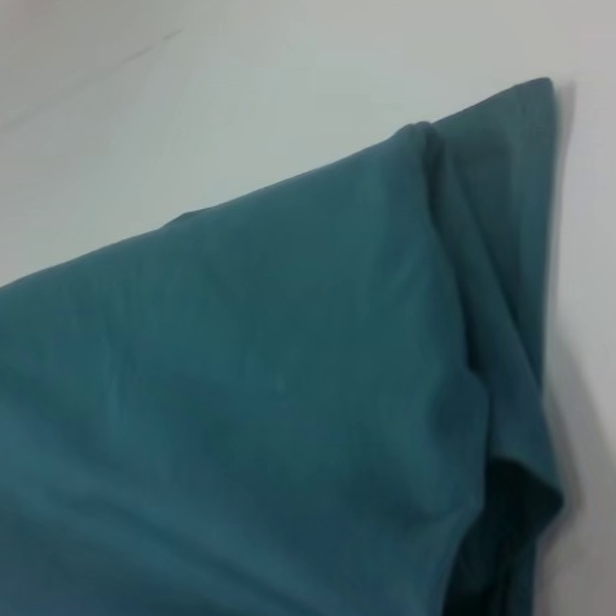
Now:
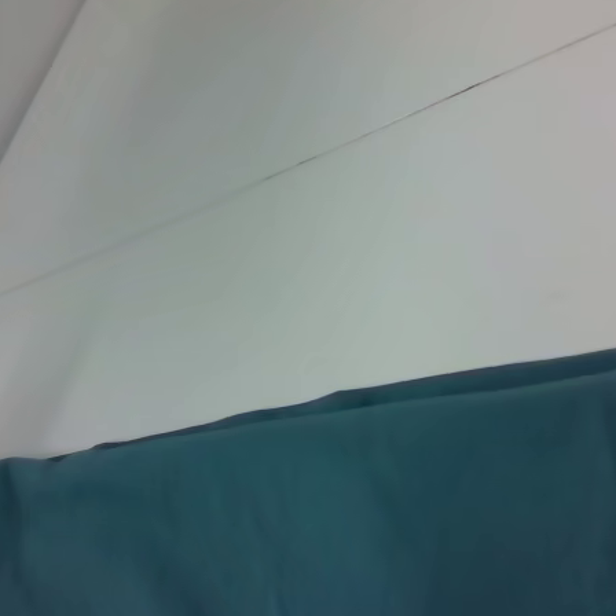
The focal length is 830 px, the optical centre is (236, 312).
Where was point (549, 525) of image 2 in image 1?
[334, 265]
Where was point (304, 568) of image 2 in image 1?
[143, 347]
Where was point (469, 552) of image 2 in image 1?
[273, 300]
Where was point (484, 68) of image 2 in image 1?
out of view
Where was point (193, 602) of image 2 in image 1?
[48, 398]
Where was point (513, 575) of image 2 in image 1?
[305, 309]
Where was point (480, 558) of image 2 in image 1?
[281, 303]
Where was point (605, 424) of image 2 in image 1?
[381, 177]
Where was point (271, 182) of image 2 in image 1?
[138, 52]
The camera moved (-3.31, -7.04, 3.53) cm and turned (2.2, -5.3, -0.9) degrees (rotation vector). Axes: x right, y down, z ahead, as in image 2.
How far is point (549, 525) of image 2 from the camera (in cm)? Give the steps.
Match in image 1: (334, 265)
Lens distortion: small
With the camera's turn undone = (334, 265) rotated by (-2.2, 5.3, 0.9) degrees = (413, 299)
Parallax in y = 299 - 525 = -226 px
Pixels from centre = 299 - 312 = -13 px
Depth = (focal length * move down - pixels from centre * move ahead) / parallax = (830 * (-7.04) - (-13) * 3.53) / (-226) = (-5843.2 - (-45.89)) / (-226) = -5797.31 / (-226) = 25.7 cm
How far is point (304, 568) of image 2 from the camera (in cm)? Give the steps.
Match in image 1: (143, 347)
Lens distortion: small
With the camera's turn undone = (143, 347) rotated by (-2.2, 5.3, 0.9) degrees = (219, 378)
Parallax in y = 378 - 568 = -190 px
Pixels from centre = 378 - 312 = 66 px
Depth = (focal length * move down - pixels from centre * move ahead) / parallax = (830 * (-7.04) - 66 * 3.53) / (-190) = (-5843.2 - 232.98) / (-190) = -6076.18 / (-190) = 32.0 cm
